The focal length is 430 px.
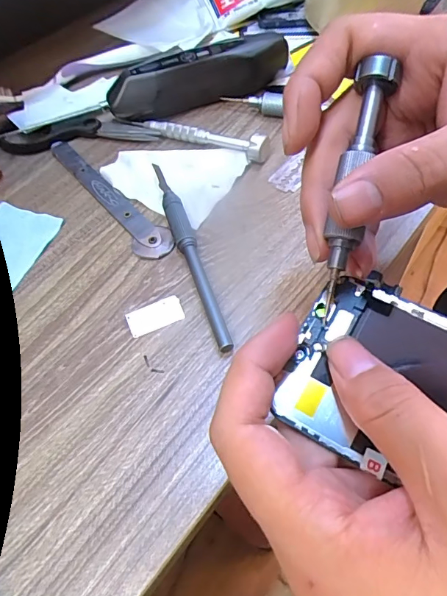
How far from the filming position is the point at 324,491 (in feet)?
0.43

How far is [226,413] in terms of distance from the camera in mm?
146

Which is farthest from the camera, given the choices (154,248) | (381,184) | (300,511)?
(154,248)

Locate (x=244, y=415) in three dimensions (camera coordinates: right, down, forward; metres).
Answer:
(0.007, 0.039, 0.144)

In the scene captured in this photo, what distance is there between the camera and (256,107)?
1.114ft

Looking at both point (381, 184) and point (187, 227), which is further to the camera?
point (187, 227)

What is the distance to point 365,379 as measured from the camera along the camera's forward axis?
153mm

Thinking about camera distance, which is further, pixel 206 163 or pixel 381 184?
pixel 206 163

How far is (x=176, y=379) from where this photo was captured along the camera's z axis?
0.23 metres

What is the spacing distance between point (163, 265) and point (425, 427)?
179 mm

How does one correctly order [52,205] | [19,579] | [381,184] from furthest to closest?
[52,205] → [19,579] → [381,184]

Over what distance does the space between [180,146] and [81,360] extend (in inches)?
7.16

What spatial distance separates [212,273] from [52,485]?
0.457 feet

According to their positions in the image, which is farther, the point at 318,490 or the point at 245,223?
the point at 245,223

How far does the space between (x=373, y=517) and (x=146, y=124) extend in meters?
0.30

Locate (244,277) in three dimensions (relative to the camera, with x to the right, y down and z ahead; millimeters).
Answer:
(13, -13, 260)

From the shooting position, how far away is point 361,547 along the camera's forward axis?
0.12m

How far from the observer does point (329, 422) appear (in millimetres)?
165

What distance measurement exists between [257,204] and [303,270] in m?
0.06

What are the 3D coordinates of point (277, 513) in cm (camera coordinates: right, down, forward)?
(1.6, 6.4, 12.8)

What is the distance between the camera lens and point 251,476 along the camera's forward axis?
0.13 m

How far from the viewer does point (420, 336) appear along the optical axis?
0.17 meters

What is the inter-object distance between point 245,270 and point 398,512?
16.1cm
